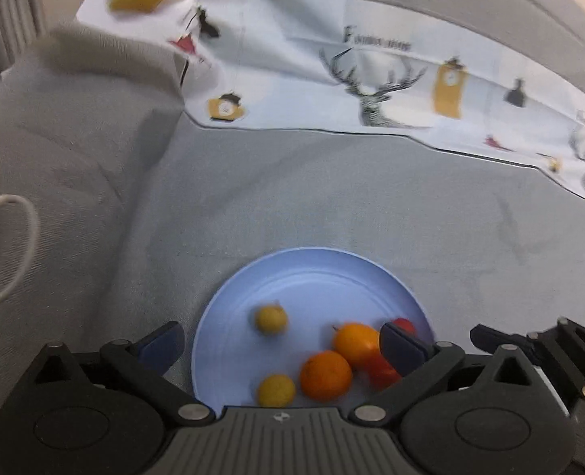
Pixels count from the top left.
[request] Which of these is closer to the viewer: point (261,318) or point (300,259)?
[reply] Point (261,318) is in front.
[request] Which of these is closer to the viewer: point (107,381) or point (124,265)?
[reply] Point (107,381) is in front.
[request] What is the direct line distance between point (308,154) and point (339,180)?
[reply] It comes to 5.3cm.
